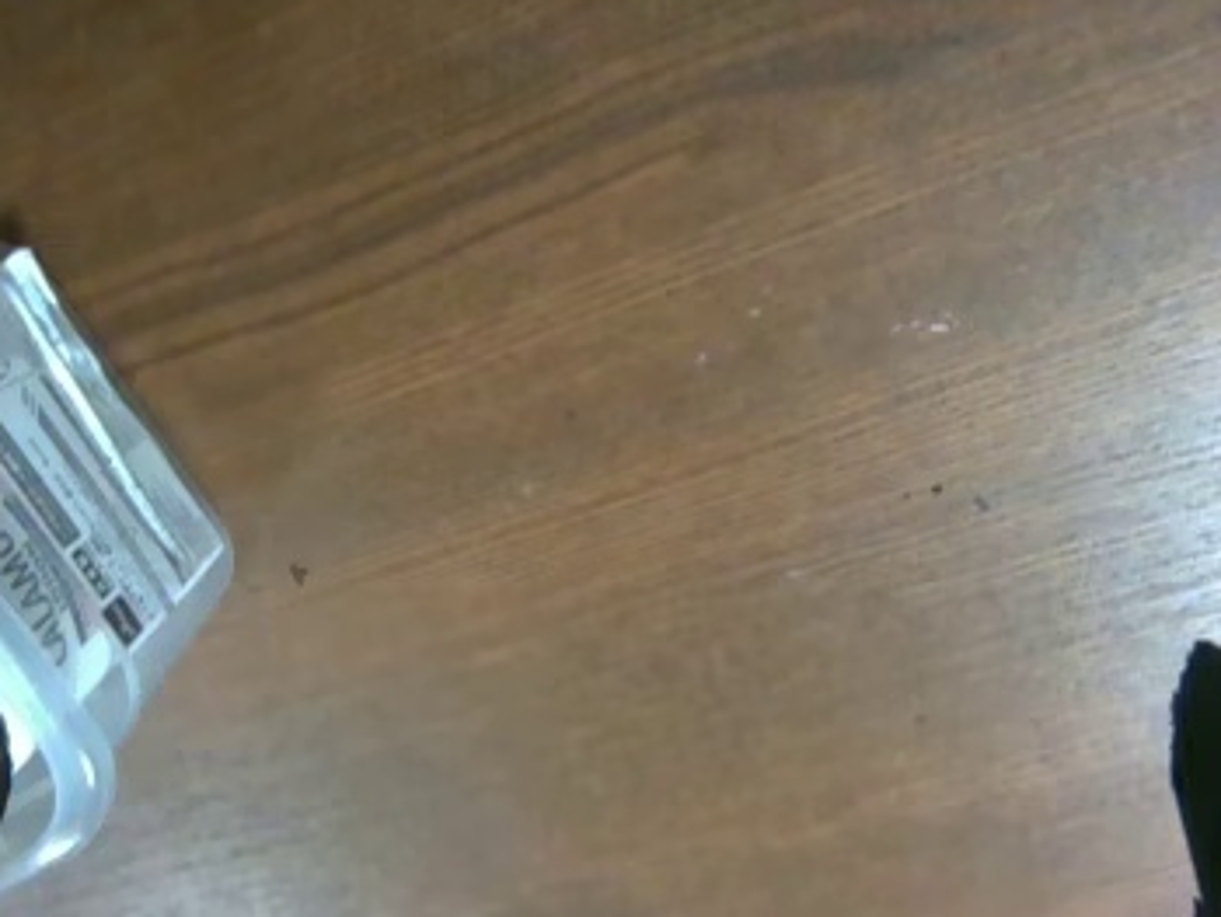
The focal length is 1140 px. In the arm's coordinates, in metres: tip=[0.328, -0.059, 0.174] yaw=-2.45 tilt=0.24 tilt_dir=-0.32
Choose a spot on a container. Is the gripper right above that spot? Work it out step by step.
Container: pixel (61, 489)
Going straight down, the gripper lands at: (649, 291)
Error right in the image ≈ -0.126 m
Error up in the image ≈ -0.038 m
Image right, in the arm's axes = (cos(yaw), sin(yaw)) = (cos(-2.45), sin(-2.45)) = (-0.770, -0.638)
Image up, in the arm's axes = (-sin(yaw), cos(yaw)) = (0.638, -0.770)
Move = error right × image right + error up × image up = -0.126 × (-0.770, -0.638) + (-0.038) × (0.638, -0.770) = (0.073, 0.110) m
Target = tip + move = (0.328, -0.059) + (0.073, 0.110) = (0.401, 0.051) m
Length of the move = √(0.073² + 0.110²) = 0.132 m
Lined up (within 0.02 m)? 0.132 ≥ 0.02, so no
